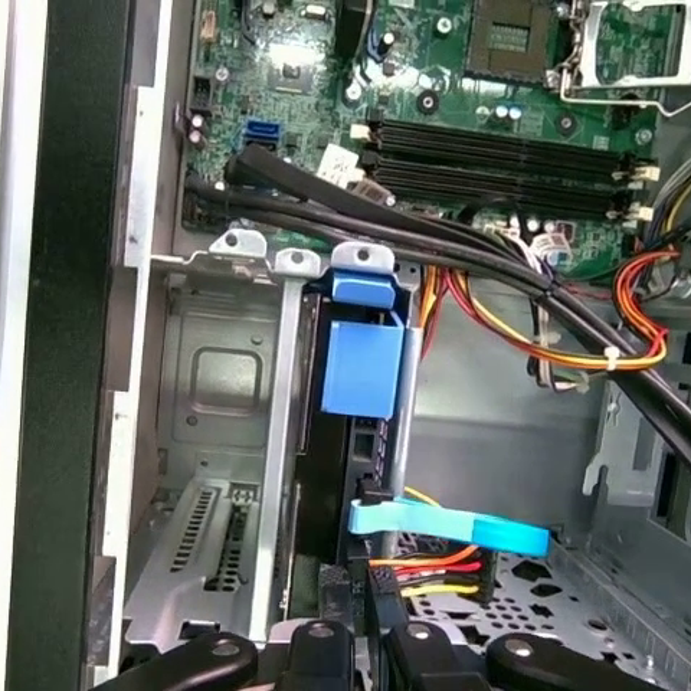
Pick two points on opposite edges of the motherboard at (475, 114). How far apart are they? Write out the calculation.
Physical span ~ 24.3 cm
Edges: (193, 41), (651, 160)
Span in the image = sqrt((651 - 193)**2 + (160 - 41)**2) = 473 px
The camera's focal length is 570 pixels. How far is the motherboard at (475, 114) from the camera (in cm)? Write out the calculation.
Depth = focal length * physical span / span in the image = 570 * 24.3 / 473 = 29.3 cm
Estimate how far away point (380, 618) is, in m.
0.12
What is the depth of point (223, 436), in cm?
31.4
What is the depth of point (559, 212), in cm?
29.7
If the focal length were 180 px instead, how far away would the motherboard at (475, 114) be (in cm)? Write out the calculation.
Depth = focal length * physical span / span in the image = 180 * 24.3 / 473 = 9.2 cm
